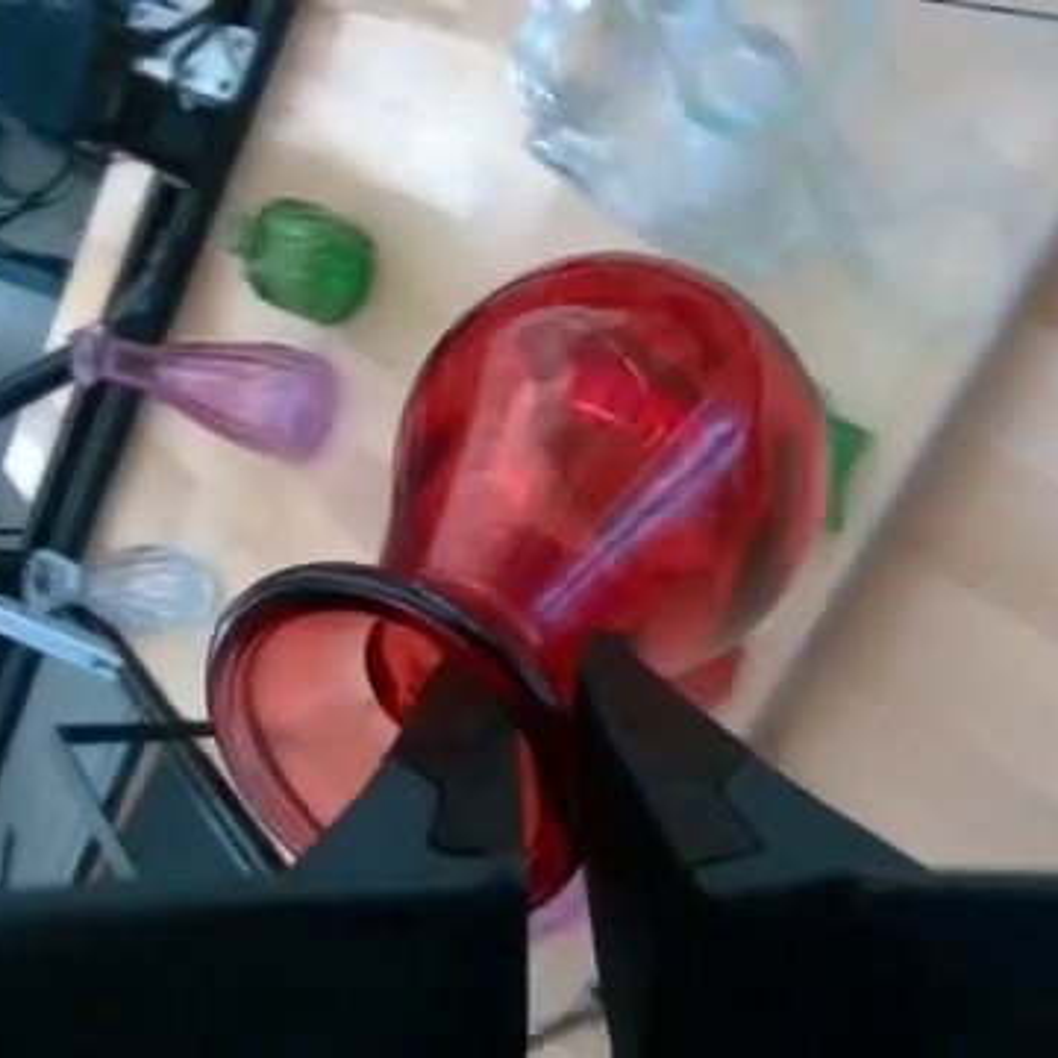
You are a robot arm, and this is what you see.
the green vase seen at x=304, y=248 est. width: 5.9 centimetres.
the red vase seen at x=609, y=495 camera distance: 11.6 centimetres.
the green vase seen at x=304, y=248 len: 8.4 centimetres.
